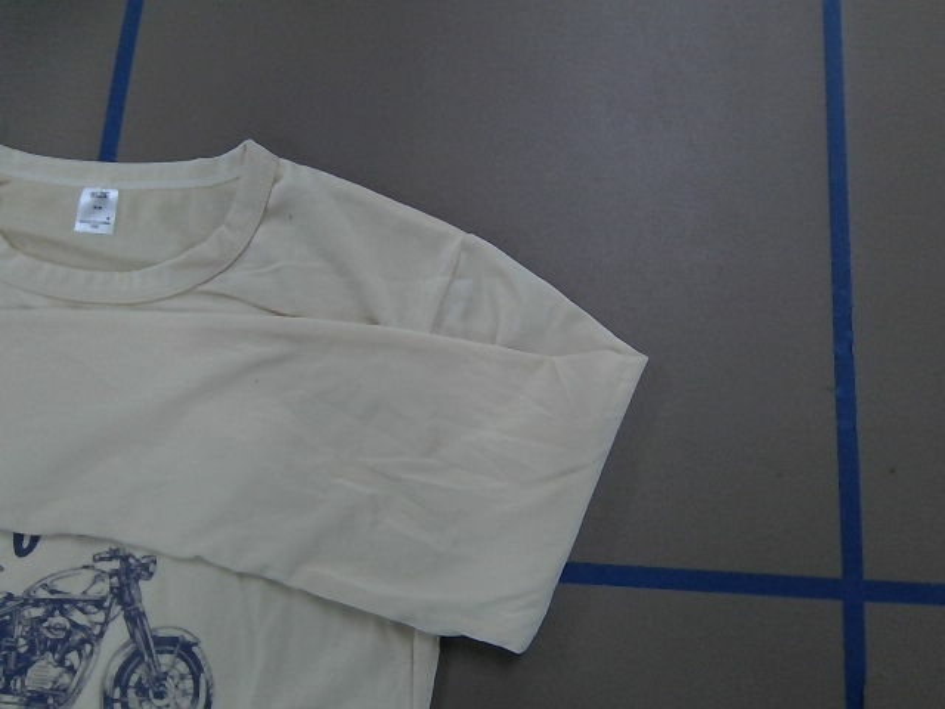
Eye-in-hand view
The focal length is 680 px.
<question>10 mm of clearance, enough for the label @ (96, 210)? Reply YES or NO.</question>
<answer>NO</answer>
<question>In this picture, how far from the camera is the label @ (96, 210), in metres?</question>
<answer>about 0.372 m</answer>
